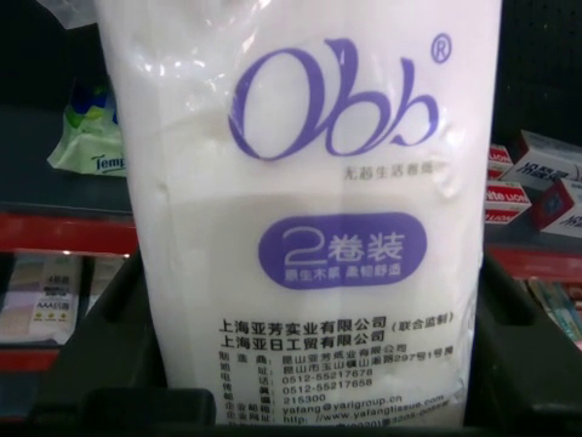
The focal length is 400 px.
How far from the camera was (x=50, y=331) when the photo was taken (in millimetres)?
631

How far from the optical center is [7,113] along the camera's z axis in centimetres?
41.0

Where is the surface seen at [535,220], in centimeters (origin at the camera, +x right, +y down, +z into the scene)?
(31.4, 0.2, 52.6)

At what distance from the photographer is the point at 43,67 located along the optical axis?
0.453 meters

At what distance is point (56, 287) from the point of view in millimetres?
665

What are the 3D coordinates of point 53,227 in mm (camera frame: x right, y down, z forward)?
(-225, 9, 364)

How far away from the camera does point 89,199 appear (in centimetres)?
37.5

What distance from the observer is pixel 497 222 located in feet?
1.652

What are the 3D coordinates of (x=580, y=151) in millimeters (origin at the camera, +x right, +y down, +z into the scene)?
(397, -93, 565)

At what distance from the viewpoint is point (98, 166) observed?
381 mm

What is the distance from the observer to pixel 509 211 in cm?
49.0

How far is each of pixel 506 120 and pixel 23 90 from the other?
2.020 ft

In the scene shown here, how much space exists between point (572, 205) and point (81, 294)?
737 millimetres

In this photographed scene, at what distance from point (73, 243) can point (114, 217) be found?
0.050 m

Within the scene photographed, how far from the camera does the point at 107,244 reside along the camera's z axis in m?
0.387

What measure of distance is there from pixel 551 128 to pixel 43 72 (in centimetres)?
67.1
